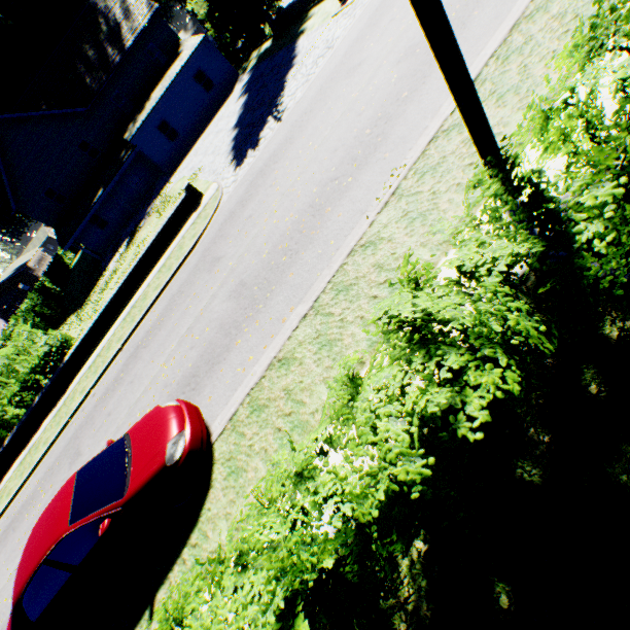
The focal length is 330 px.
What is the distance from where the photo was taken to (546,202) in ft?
7.54

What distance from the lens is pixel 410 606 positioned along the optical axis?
10.8ft

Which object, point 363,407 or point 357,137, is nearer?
point 363,407

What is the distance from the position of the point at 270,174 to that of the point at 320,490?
36.5 feet

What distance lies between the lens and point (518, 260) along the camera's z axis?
2.52 m

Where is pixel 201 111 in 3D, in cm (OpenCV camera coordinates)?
(-946, -1696, 2742)

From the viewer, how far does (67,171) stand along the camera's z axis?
1126 inches

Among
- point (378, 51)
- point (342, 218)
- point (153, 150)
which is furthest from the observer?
point (153, 150)

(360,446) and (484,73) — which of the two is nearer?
(360,446)

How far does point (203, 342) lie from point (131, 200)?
29.3 metres

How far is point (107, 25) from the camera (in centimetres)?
2798

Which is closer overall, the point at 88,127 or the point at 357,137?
the point at 357,137

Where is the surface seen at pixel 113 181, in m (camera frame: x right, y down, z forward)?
(-15.97, -10.61, 26.32)

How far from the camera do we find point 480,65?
20.8ft

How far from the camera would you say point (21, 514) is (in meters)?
12.3

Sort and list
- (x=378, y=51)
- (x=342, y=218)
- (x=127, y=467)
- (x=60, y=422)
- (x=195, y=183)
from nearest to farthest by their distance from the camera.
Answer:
(x=127, y=467), (x=342, y=218), (x=378, y=51), (x=60, y=422), (x=195, y=183)

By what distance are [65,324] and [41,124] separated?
53.6ft

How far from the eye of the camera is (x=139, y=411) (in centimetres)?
964

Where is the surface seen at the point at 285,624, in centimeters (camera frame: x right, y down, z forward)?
(-21, 220, 238)

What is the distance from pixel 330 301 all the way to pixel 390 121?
4.96m

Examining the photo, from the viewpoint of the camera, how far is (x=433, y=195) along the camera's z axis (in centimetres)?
555

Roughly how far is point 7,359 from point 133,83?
2423 centimetres

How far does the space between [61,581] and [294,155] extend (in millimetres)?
11543
